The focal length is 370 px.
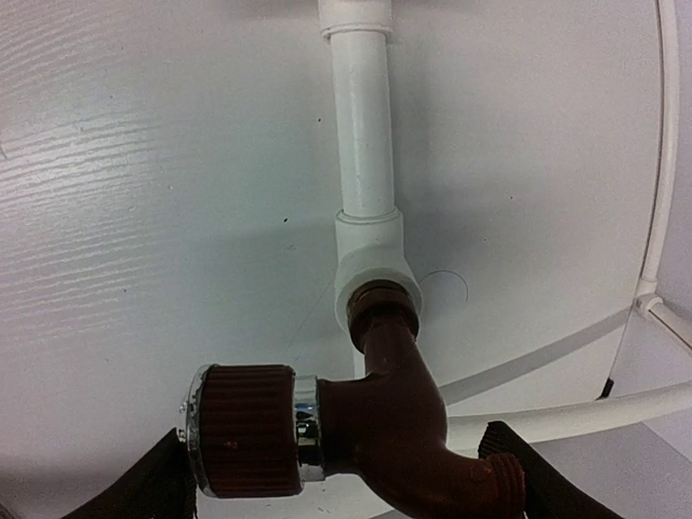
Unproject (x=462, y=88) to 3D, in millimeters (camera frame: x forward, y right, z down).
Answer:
(195, 73, -101)

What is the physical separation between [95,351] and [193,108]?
141 millimetres

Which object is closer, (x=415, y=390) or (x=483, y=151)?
(x=415, y=390)

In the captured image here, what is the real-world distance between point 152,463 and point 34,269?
0.472 feet

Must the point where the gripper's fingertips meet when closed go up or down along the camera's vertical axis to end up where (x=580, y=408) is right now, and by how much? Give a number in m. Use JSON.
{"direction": "down", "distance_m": 0.057}

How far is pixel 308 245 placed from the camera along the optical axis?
196 millimetres

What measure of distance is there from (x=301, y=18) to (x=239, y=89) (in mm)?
47

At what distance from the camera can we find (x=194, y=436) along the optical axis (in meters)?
0.078

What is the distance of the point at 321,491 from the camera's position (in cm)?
27.1

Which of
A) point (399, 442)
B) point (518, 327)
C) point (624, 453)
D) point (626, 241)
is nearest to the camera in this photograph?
point (399, 442)

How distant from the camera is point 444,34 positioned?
0.591ft

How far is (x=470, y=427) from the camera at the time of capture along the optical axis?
0.222 m

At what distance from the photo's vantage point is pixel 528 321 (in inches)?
11.18

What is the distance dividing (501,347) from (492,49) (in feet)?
0.739

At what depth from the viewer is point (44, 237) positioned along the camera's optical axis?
14.6 centimetres

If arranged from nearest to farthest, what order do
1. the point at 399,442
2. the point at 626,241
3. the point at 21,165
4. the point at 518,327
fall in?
the point at 399,442 → the point at 21,165 → the point at 518,327 → the point at 626,241

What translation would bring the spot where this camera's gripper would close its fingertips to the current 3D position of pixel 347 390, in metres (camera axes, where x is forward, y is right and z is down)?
(0.001, 0.000, -0.017)

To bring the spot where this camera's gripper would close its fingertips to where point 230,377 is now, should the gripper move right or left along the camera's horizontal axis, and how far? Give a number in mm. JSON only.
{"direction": "left", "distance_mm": 30}

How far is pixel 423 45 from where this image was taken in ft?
0.587

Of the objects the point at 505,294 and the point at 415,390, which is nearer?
the point at 415,390

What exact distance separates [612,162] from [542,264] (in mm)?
125

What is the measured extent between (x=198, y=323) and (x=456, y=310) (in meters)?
0.169

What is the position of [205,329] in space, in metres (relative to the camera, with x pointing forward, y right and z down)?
(0.192, -0.072, 0.038)

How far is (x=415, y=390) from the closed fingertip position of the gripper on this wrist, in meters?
0.025

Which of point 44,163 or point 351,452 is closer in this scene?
point 351,452

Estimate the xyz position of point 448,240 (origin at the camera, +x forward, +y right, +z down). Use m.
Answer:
(0.226, 0.069, -0.012)

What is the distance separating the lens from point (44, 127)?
13.0 centimetres
